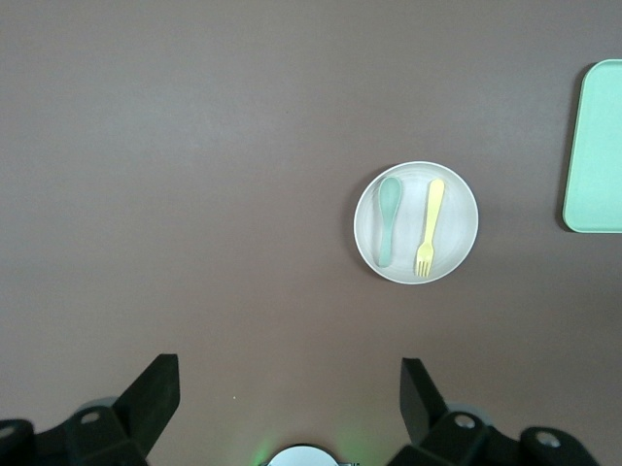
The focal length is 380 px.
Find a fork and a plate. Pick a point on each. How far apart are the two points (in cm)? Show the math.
Fork: at (427, 226), depth: about 62.0 cm
Plate: at (456, 221), depth: about 62.2 cm
Offset in the image plane: about 5.0 cm
Depth offset = 62.2 - 62.0 = 0.2 cm
Distance = sqrt(offset in the image plane^2 + depth offset^2) = sqrt(5.0^2 + 0.2^2) = 5.0 cm
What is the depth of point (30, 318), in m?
0.652
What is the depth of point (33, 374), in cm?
67.1
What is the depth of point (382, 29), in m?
0.566
